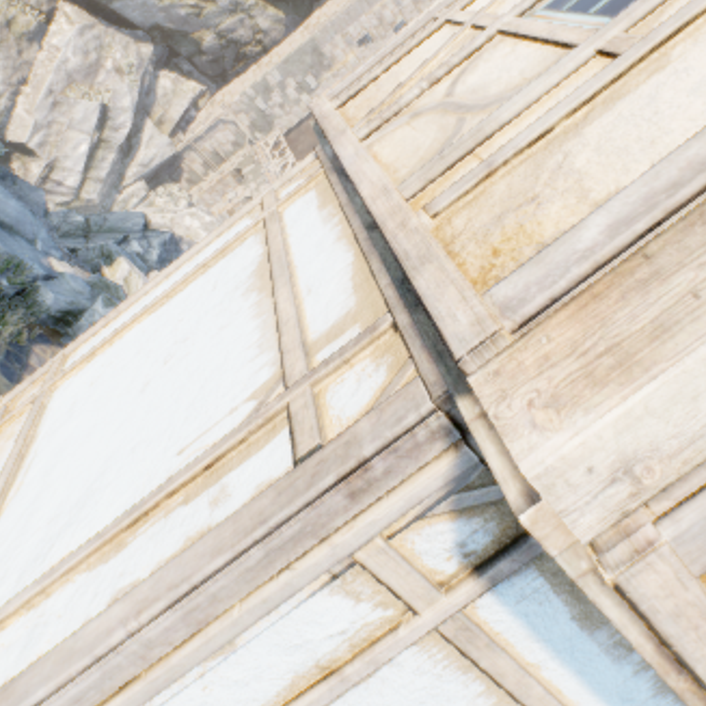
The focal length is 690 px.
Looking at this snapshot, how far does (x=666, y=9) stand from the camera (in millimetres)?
2190

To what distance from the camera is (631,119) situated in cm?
186

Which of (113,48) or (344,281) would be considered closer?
(344,281)

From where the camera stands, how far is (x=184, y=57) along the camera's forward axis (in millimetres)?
32092

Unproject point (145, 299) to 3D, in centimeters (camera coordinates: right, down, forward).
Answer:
(-134, -38, 457)

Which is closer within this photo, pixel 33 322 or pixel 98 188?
pixel 33 322

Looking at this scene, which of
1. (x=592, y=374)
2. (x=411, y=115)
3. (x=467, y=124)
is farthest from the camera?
(x=411, y=115)

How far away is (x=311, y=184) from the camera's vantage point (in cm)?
400

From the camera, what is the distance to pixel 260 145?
33.1m

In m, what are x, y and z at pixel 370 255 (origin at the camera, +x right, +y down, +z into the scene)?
(0.07, -0.40, 2.71)

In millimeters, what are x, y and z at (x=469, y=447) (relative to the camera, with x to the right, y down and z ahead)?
(317, 242, 1884)

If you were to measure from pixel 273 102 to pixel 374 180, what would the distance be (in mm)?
32699

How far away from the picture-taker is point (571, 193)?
1804 millimetres

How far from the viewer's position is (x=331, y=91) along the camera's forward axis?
14.3 ft

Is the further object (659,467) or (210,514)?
(210,514)

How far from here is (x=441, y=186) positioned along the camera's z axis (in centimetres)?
236

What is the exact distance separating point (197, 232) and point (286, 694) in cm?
1310

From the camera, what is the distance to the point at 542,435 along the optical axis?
1.31 metres

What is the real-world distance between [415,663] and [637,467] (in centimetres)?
132

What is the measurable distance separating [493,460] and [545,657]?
1.28 meters

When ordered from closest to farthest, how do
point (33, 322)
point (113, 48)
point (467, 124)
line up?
point (467, 124) → point (33, 322) → point (113, 48)

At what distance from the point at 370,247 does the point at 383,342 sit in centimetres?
60

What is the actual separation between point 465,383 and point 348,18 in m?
33.6
